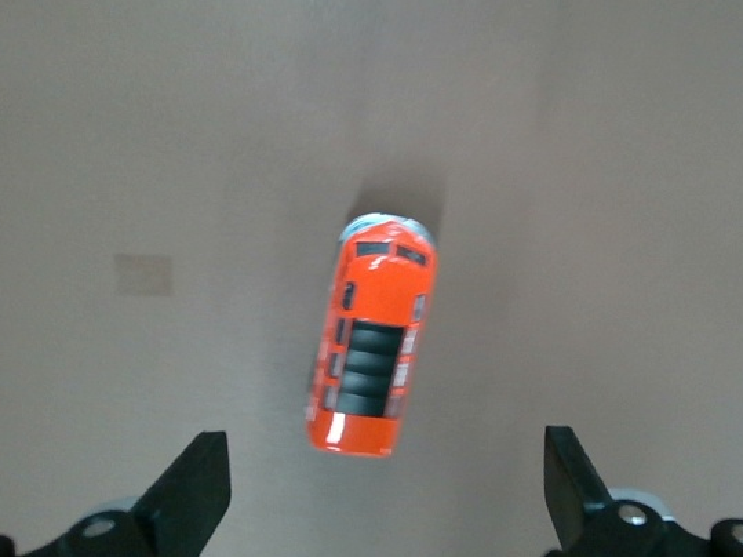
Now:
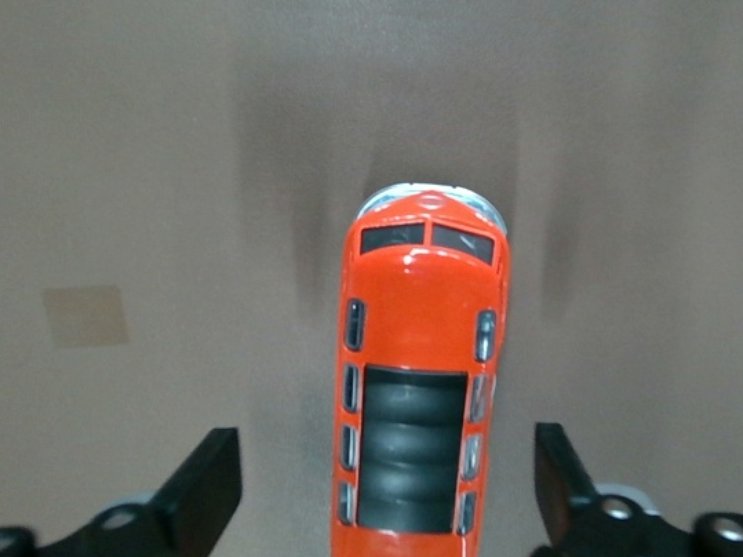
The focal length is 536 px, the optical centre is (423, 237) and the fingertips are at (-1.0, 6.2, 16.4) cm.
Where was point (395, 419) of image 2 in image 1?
[363, 349]
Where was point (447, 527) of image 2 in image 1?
[382, 413]
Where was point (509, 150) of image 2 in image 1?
[441, 198]
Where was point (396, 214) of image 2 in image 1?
[374, 235]
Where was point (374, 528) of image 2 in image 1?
[344, 412]
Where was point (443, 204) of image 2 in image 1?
[400, 232]
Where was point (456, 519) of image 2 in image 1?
[389, 409]
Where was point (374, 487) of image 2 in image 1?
[347, 388]
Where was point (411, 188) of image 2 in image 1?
[381, 217]
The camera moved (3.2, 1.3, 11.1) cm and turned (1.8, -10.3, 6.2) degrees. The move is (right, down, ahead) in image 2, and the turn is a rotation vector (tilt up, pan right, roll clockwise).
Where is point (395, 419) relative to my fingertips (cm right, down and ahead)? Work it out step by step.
In image 1: (363, 349)
Lens distortion: small
With the camera's turn undone = (363, 349) rotated by (-1.8, 10.3, -6.2) degrees = (473, 367)
Parallax in x = 473 - 395 = 78 px
Pixels from centre = 473 - 423 = 50 px
Depth = (focal length * move right - pixels from centre * move ahead) / parallax = (536 * 3.2 - 50 * 11.1) / 78 = (1715.2 - 555) / 78 = 1160.2 / 78 = 14.9 cm
Right of the camera = (x - centre x) * depth / focal length = (395 - 423) * 14.9 / 536 = -0.8 cm
Down from the camera = (y - centre y) * depth / focal length = (419 - 237) * 14.9 / 536 = 5.1 cm
From the fingertips = (right, down, depth) - fingertips = (-0.8, 5.1, 14.9) - (-1.0, 6.2, 16.4) = (0.2, -1.1, -1.5) cm
Between the fingers? maybe
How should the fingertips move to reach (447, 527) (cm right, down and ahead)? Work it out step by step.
In image 1: (382, 413)
Lens distortion: small
With the camera's turn undone = (382, 413) rotated by (-1.8, 10.3, -6.2) degrees = (499, 431)
Parallax in y = 431 - 527 = -96 px
Pixels from centre = 431 - 237 = 194 px
Depth = (focal length * move down - pixels from centre * move ahead) / parallax = (536 * 1.3 - 194 * 11.1) / (-96) = (696.8 - 2153.4) / (-96) = -1456.6 / (-96) = 15.2 cm
Right of the camera = (x - centre x) * depth / focal length = (447 - 423) * 15.2 / 536 = 0.7 cm
Down from the camera = (y - centre y) * depth / focal length = (527 - 237) * 15.2 / 536 = 8.2 cm
From the fingertips = (right, down, depth) - fingertips = (0.7, 8.2, 15.2) - (-1.0, 6.2, 16.4) = (1.7, 2.0, -1.2) cm
Between the fingers? no
